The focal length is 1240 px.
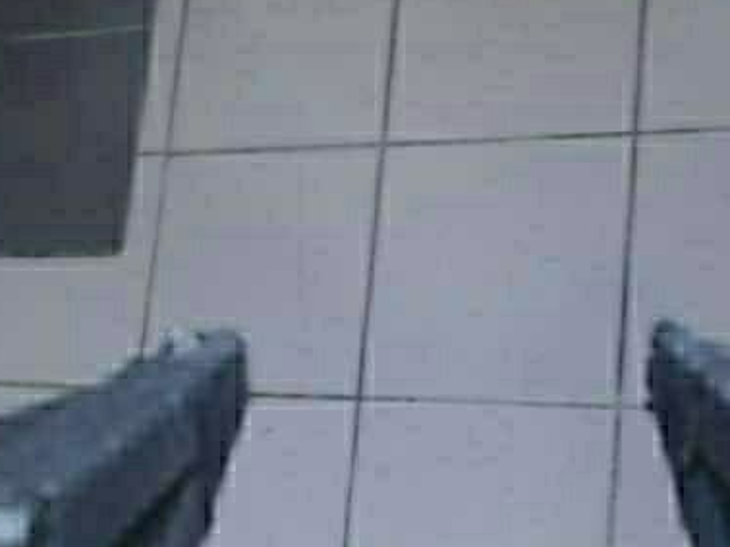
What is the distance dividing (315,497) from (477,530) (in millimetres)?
189

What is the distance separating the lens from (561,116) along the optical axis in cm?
132.3

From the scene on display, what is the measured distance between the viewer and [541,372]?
128.6 cm

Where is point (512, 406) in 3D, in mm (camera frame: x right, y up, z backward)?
(153, -139, -1293)

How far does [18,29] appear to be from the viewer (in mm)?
1639

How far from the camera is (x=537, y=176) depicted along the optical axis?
4.341ft

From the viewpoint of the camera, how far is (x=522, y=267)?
131.3cm

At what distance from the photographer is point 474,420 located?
4.290 feet

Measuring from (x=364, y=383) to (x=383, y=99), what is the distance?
31.9 centimetres

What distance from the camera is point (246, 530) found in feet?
4.573

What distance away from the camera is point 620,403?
1.248 m

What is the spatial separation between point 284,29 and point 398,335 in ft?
1.294

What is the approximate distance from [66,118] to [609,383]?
0.760 m

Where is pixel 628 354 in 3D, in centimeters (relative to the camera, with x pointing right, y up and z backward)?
(26.7, -8.3, -125.3)

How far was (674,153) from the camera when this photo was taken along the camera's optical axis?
49.84 inches

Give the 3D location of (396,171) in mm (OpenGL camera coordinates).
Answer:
(36, 114, -1390)

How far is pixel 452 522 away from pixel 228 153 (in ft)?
1.658

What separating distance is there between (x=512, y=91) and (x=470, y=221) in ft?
0.487
